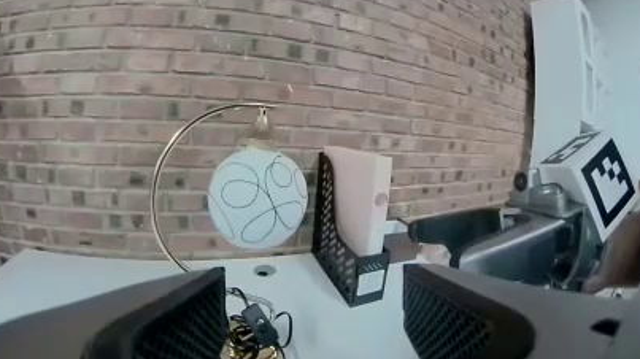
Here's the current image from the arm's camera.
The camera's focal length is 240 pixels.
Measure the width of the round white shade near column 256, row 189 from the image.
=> 11.5 cm
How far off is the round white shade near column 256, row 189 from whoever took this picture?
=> 25.6 cm
